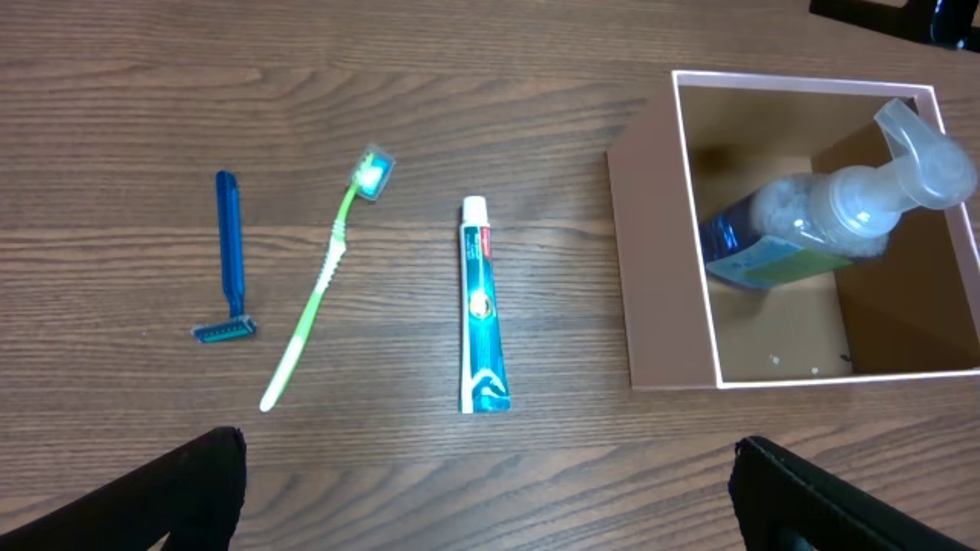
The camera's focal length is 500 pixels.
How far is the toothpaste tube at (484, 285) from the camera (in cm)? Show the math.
True size ≈ 14.2 cm
Edge pixels: (484, 199), (484, 410)
Apparent size = 410 − 199 = 211 px
Distance from the camera = focal length × true size ÷ apparent size = 500 × 14.2 ÷ 211 = 33.6 cm
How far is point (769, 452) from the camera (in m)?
0.084
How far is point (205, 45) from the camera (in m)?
0.358
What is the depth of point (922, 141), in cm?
22.5
